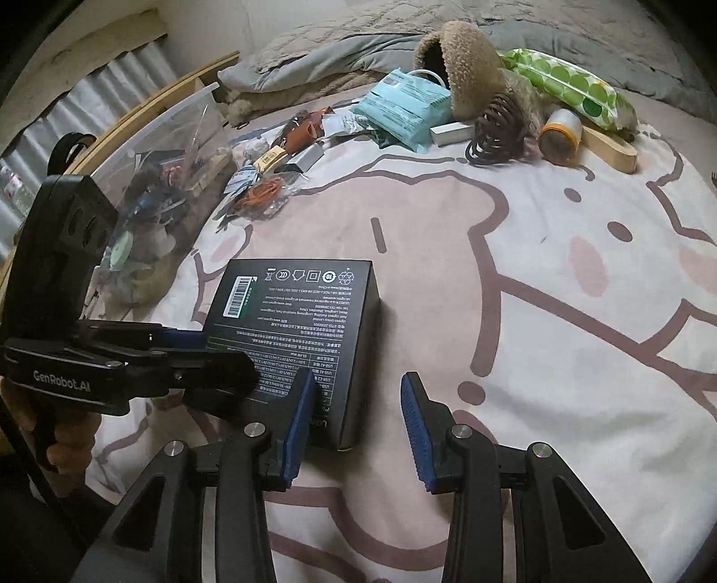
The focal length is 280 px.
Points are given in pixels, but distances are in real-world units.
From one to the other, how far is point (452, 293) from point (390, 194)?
12.7cm

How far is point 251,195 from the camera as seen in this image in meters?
0.305

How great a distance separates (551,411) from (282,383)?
130mm

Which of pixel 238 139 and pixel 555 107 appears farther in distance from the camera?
pixel 238 139

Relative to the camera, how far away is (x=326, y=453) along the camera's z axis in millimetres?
132

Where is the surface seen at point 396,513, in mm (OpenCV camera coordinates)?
(16, 95, 103)

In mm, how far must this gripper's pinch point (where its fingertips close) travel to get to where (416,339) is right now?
44

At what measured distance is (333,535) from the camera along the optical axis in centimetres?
10.3

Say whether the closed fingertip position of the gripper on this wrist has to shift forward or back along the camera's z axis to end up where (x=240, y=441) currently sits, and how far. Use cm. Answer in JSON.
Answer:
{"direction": "back", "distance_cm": 6.1}

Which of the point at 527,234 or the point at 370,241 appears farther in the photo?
the point at 370,241

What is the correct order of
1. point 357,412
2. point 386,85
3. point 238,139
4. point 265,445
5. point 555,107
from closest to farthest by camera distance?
point 265,445, point 357,412, point 555,107, point 386,85, point 238,139

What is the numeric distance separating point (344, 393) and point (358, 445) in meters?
0.037

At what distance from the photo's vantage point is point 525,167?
0.206 m

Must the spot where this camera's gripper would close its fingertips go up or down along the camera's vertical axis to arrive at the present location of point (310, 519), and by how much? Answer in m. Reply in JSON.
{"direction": "down", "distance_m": 0.072}

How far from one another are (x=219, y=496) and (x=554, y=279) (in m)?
0.190

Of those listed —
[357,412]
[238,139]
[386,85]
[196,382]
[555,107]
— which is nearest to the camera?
[196,382]

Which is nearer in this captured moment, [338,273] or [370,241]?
[338,273]

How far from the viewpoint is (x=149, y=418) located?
0.185m

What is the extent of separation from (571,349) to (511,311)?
42mm

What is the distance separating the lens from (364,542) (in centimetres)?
9.7

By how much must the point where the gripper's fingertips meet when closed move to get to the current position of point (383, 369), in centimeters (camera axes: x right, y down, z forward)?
(1.1, -0.3, 2.3)

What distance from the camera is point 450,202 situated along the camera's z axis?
0.210 metres

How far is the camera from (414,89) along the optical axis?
10.46 inches

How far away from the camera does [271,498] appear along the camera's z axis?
0.402 feet

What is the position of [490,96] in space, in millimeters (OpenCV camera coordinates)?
(143, -236, 215)

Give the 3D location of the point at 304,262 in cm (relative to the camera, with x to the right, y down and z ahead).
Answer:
(-3.1, -2.6, 14.9)

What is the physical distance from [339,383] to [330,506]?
6.7 centimetres
